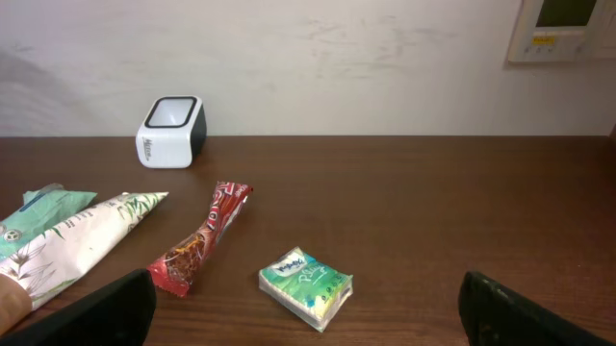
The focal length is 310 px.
teleop check: sideways distance from claw to the snack near column 174, row 269? Reply in plain English.
=> 12.9 cm to the left to line up with the snack near column 174, row 269.
How far the fingers are from the teal packet near column 304, row 284? Tell me briefly.
=> About 19.0 cm.
Tell me the distance between the camera and the snack near column 174, row 269. Answer in a sentence.
=> Its depth is about 30.4 cm.
